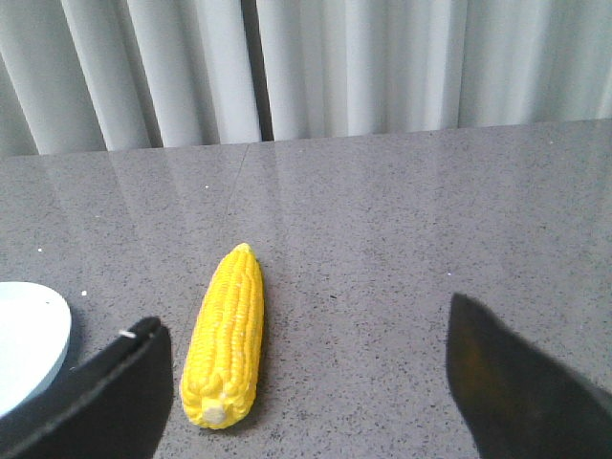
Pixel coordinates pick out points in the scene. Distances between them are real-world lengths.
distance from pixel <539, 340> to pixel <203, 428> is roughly 248 millimetres
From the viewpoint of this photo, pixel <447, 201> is 529 millimetres away.
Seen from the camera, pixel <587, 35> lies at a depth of 639 millimetres.
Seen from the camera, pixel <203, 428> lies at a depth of 313 millimetres.
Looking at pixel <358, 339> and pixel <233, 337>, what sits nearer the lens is pixel <233, 337>.
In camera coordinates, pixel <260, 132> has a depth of 736 millimetres.
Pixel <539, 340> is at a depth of 351 millimetres.
